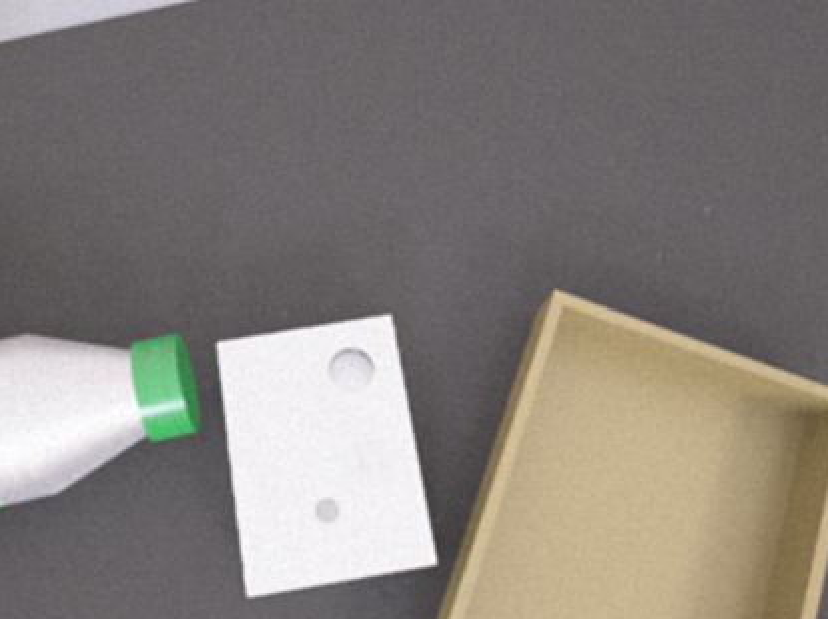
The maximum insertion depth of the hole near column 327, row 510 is 0.8 cm.
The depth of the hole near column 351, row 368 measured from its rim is 1.0 cm.
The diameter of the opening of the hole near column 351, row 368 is 1.4 cm.
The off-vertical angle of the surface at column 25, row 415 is 67°.
